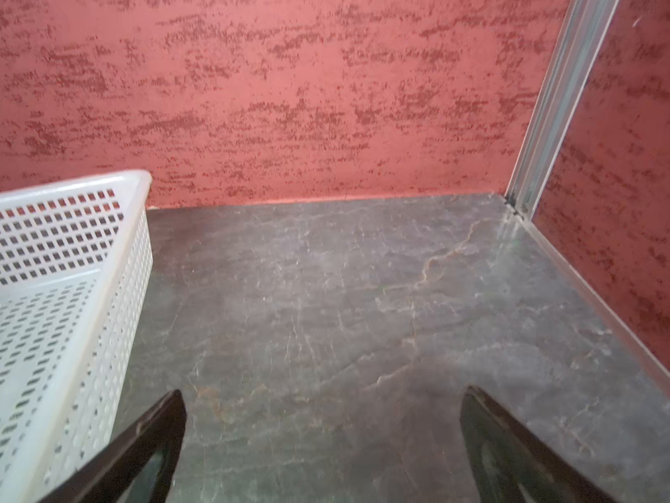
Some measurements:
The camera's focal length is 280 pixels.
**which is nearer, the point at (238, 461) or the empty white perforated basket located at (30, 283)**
The point at (238, 461).

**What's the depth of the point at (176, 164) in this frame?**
452 millimeters.

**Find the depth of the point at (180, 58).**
361 millimeters.

